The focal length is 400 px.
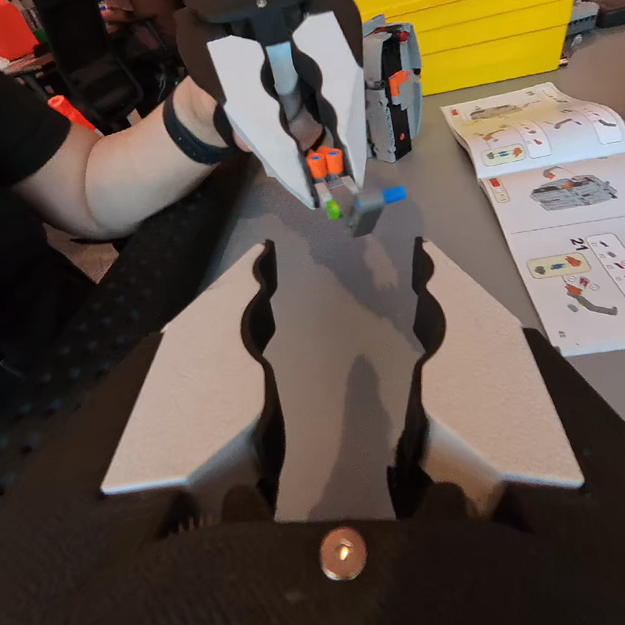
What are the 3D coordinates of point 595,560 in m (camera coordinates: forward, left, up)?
(0.053, -0.038, -0.033)

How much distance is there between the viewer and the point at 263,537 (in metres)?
0.056

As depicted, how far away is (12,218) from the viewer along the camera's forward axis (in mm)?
332

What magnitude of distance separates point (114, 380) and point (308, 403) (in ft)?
0.509

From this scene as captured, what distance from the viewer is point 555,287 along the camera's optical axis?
228 mm

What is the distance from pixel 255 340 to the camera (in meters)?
0.100

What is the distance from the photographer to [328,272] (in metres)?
0.302

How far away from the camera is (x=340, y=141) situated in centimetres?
17.0

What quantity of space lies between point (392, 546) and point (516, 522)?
0.021 m

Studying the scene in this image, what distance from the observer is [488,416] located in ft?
0.233

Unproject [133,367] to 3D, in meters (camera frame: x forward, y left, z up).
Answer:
(0.088, 0.036, -0.011)

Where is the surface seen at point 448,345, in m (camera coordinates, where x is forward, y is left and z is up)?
(0.086, -0.031, -0.007)

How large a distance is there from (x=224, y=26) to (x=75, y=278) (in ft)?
0.947

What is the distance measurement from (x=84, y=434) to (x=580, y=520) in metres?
0.081

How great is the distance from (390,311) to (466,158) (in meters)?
0.205

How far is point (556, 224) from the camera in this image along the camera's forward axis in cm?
25.9

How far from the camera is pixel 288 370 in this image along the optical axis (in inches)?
9.87
